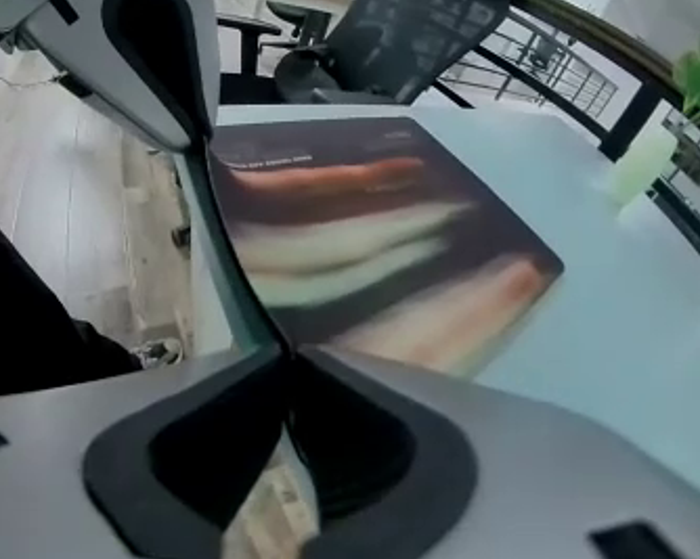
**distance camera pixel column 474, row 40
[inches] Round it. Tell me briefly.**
I'd say 25 inches.

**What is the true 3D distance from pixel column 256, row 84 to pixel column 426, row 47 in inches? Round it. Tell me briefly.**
Just about 21 inches.

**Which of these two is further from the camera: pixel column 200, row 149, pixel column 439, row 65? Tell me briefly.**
I'd go with pixel column 439, row 65.

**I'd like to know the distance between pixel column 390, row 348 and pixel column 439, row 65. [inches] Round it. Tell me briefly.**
It's about 32 inches.

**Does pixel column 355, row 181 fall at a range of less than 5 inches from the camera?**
Nope.

